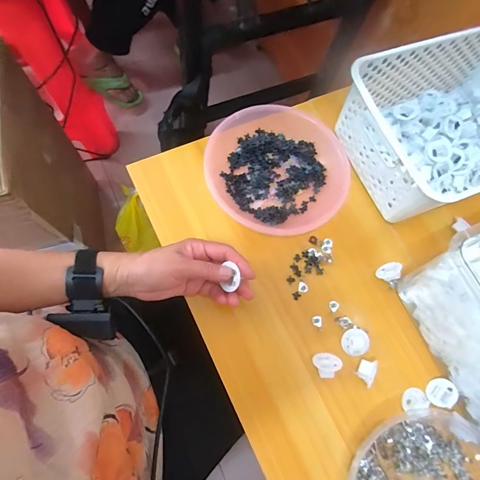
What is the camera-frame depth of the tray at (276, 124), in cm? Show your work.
Edge pixels: (203, 168), (350, 168)
Physical size across the view ~ 20.1 cm
Apparent size = 350 - 203 = 147 px
Focal length ~ 330 px
Distance from the camera = focal length * physical size / apparent size = 330 * 20.1 / 147 = 45.1 cm
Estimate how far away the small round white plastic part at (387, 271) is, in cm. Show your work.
Edge pixels: (375, 272), (401, 272)
Physical size across the view ~ 3.5 cm
Apparent size = 401 - 375 = 26 px
Distance from the camera = focal length * physical size / apparent size = 330 * 3.5 / 26 = 44.4 cm
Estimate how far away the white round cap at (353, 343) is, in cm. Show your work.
Edge pixels: (355, 327), (355, 357)
Physical size across the view ~ 3.6 cm
Apparent size = 357 - 327 = 30 px
Distance from the camera = focal length * physical size / apparent size = 330 * 3.6 / 30 = 39.6 cm
